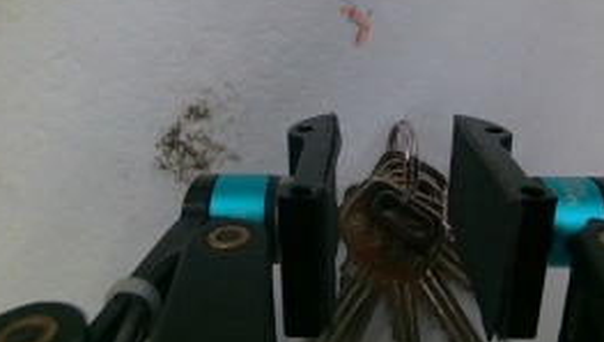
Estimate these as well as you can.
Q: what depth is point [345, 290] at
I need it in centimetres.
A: 13.3 centimetres
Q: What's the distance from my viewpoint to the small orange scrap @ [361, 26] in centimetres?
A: 12.7 centimetres
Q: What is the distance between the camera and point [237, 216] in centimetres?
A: 8.3 centimetres
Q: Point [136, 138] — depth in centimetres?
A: 14.0 centimetres
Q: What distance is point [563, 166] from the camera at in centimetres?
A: 12.2 centimetres
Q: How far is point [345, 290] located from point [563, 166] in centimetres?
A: 6.5 centimetres
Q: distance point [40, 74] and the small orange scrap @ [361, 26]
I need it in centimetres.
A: 9.0 centimetres
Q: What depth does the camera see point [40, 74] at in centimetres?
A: 14.3 centimetres
